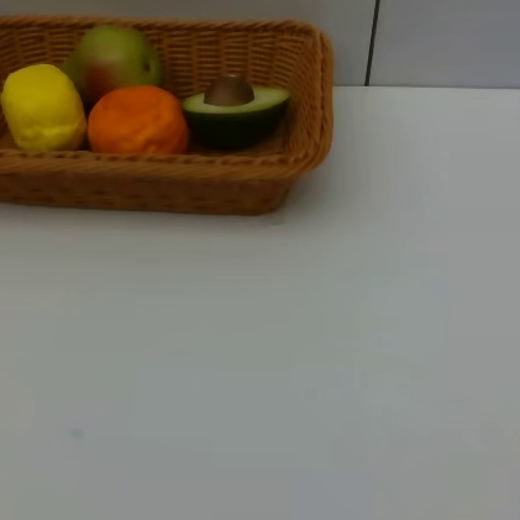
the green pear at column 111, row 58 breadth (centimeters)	5.1
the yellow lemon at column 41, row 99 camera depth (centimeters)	54.7
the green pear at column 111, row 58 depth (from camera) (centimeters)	56.7
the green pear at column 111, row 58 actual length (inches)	2.9
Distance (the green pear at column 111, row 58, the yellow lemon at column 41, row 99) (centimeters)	6.4
